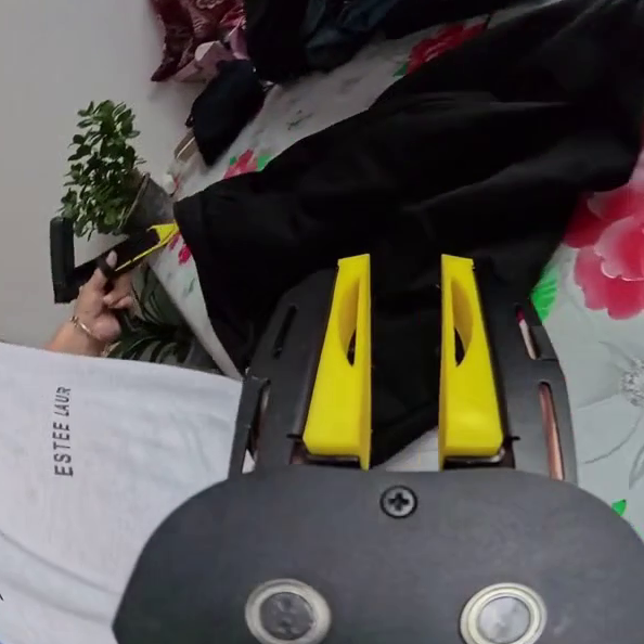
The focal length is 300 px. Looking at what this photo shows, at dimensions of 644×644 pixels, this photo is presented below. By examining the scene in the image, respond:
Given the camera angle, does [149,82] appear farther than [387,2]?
Yes

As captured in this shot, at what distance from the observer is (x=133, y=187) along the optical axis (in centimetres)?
88.6

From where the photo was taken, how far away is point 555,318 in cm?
19.2

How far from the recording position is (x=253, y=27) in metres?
0.49

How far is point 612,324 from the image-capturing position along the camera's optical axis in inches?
6.22

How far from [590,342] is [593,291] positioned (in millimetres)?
41

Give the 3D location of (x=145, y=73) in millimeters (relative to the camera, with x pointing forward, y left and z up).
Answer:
(1001, 907, 1069)

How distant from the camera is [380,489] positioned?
52mm

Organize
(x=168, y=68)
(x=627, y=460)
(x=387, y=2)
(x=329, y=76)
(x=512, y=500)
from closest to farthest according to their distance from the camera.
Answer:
(x=512, y=500) → (x=627, y=460) → (x=387, y=2) → (x=329, y=76) → (x=168, y=68)

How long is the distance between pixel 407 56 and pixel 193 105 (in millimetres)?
882

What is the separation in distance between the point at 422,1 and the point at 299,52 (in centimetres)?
33.1

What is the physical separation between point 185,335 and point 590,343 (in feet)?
4.84

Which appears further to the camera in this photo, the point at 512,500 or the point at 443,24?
the point at 443,24

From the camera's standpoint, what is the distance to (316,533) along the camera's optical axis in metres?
0.05

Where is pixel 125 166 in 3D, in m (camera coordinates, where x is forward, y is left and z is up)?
(0.829, 0.683, 0.466)

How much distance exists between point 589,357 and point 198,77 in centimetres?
171.2

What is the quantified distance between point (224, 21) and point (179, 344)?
138.7 cm

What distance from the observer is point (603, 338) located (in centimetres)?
16.2

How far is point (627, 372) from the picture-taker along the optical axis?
14.6 cm

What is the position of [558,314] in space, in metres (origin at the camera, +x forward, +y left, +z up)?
(0.191, -0.184, -0.002)

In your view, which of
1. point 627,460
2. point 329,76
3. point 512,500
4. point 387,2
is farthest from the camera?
point 329,76

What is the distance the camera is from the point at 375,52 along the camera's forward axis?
17.28 inches

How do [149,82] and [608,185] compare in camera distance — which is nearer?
[608,185]
